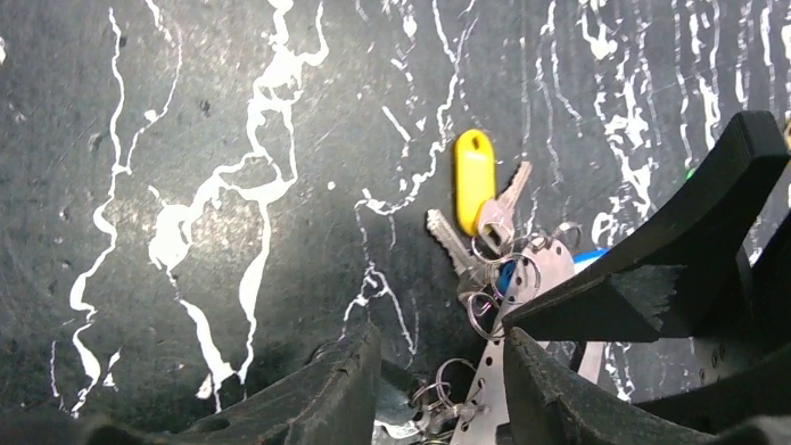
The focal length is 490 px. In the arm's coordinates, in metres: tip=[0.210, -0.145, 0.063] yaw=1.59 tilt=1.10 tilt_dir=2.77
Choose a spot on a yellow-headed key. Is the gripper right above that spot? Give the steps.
Yellow-headed key: at (475, 162)
Going straight down, the gripper lands at: (362, 333)
Gap right in the image ≈ 0.051 m
Gap up in the image ≈ 0.076 m
Image right, in the arm's axes = (cos(yaw), sin(yaw)) = (cos(1.59), sin(1.59)) = (-0.019, 1.000)
Image up, in the arm's axes = (-sin(yaw), cos(yaw)) = (-1.000, -0.019)
Move = gap right × image right + gap up × image up = 0.051 × (-0.019, 1.000) + 0.076 × (-1.000, -0.019) = (-0.077, 0.050) m
Goal = tip + move = (0.210, -0.145) + (-0.077, 0.050) = (0.133, -0.095) m
Distance to move = √((-0.077)² + 0.050²) = 0.092 m
Lined up (within 0.02 m)? 0.092 ≥ 0.02, so no
